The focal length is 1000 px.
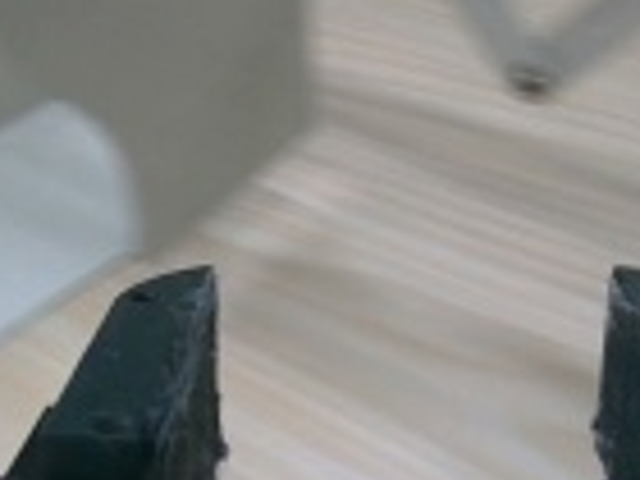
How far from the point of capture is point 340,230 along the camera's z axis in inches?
11.50

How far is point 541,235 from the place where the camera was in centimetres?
28.5

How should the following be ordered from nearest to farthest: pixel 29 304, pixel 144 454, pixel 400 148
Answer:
pixel 144 454 → pixel 29 304 → pixel 400 148

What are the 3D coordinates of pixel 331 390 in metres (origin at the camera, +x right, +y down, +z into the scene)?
(0.003, 0.038, 0.245)

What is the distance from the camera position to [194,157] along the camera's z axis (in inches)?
11.31

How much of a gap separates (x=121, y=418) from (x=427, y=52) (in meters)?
0.308

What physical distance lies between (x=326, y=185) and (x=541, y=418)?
0.353 ft

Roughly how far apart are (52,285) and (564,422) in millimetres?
145

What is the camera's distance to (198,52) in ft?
0.886

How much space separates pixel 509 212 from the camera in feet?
0.963

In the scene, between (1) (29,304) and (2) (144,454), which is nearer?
(2) (144,454)

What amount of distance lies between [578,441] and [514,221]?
80mm

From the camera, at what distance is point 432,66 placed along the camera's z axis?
1.174 feet

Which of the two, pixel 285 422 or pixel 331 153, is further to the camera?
pixel 331 153

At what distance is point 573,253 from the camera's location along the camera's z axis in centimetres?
27.8

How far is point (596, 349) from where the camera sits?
0.823 ft

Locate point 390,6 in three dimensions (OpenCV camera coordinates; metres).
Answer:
(0.028, -0.091, 0.393)

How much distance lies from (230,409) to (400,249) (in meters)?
0.072

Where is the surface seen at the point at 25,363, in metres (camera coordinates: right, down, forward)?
(-0.077, 0.032, 0.259)

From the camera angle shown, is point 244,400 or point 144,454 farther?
point 244,400

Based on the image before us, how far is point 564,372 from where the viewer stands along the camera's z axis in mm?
245

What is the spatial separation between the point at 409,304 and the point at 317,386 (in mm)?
37

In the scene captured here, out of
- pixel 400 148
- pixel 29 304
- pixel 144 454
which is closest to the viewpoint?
pixel 144 454
